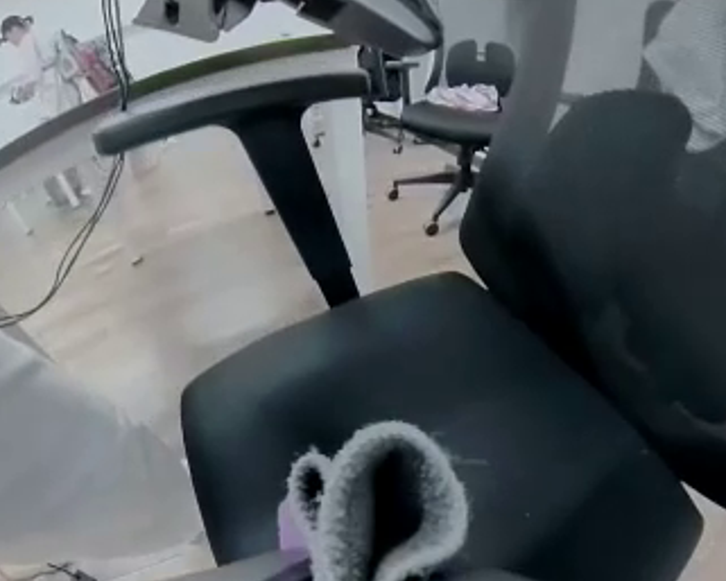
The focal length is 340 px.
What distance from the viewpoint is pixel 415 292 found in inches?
18.15

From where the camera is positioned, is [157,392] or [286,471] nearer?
[286,471]

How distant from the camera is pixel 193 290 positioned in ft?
4.21

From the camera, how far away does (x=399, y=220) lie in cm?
155.5

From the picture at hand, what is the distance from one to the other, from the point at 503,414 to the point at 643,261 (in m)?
0.20

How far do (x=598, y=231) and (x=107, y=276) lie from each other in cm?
183.9

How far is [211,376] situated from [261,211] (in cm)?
147.3

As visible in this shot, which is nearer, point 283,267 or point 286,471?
point 286,471

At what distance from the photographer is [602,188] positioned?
29.6cm

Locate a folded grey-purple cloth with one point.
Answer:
(367, 579)

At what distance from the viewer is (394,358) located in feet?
1.25

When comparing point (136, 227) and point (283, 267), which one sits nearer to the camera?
point (283, 267)

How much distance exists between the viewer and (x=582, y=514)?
0.768ft

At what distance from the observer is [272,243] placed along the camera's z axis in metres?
1.48

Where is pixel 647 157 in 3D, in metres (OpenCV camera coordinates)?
(0.246, -0.133, 0.255)

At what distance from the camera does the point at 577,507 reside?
24.0 centimetres

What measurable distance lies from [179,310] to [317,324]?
3.294ft

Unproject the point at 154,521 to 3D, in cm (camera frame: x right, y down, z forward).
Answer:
(-37.6, 38.3, 45.4)
